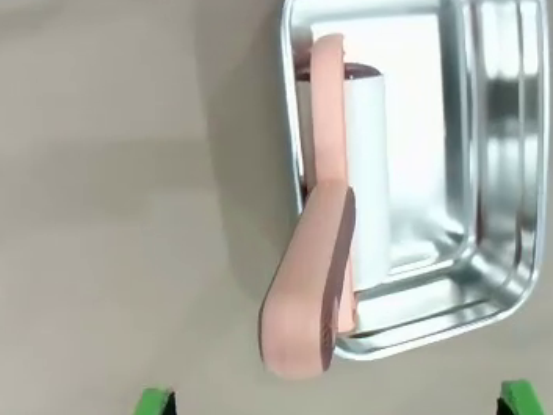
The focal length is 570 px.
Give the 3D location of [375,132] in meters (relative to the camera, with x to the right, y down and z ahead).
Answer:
(0.042, -0.032, 0.240)

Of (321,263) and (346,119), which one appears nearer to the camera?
(321,263)

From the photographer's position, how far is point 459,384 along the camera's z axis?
359 millimetres

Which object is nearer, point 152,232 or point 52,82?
point 52,82

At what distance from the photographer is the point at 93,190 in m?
0.265

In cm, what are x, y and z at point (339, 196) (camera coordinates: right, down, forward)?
(2.2, -0.4, 20.3)

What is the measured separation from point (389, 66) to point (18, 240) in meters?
0.205

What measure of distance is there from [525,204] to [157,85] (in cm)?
19.2

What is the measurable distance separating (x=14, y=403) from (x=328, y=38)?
0.251 metres

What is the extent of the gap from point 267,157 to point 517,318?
20.8 cm

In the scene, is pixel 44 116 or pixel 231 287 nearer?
pixel 44 116

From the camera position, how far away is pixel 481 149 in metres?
0.297

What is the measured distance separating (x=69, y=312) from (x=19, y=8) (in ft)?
0.497

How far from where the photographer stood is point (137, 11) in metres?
0.247

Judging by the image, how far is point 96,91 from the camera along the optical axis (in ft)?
0.829

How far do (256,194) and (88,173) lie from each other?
0.274 ft

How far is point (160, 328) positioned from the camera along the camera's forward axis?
29.4 cm

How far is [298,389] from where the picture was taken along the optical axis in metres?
0.327

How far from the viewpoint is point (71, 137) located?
10.05 inches

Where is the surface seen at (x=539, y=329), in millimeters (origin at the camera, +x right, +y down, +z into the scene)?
(184, 85, 364)

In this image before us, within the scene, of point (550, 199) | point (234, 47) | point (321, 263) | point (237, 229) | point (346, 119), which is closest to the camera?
point (321, 263)

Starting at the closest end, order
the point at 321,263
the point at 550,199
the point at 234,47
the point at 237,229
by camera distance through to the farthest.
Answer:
the point at 321,263 → the point at 234,47 → the point at 237,229 → the point at 550,199

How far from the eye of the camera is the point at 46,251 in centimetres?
26.7
